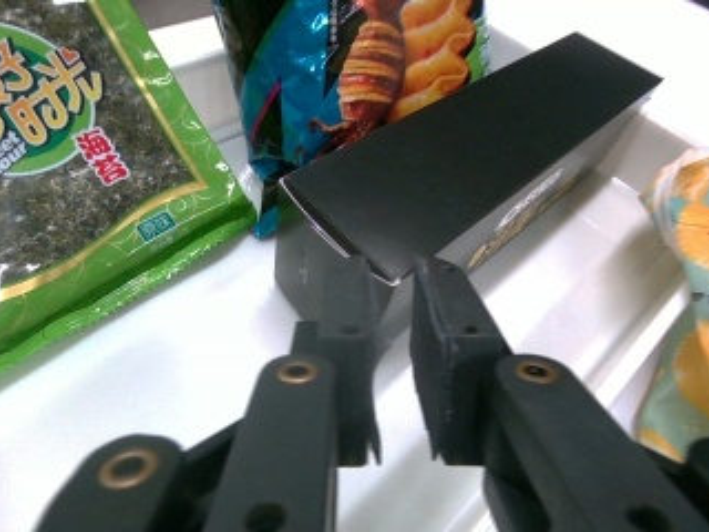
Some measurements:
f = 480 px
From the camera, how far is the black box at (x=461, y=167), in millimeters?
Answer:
160
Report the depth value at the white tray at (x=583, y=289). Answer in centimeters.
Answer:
21.4
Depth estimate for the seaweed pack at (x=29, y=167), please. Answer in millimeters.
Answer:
154
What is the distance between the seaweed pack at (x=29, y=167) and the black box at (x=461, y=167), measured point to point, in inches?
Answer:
5.6
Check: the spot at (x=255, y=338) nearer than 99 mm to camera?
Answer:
no
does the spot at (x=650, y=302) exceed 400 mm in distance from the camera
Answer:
no
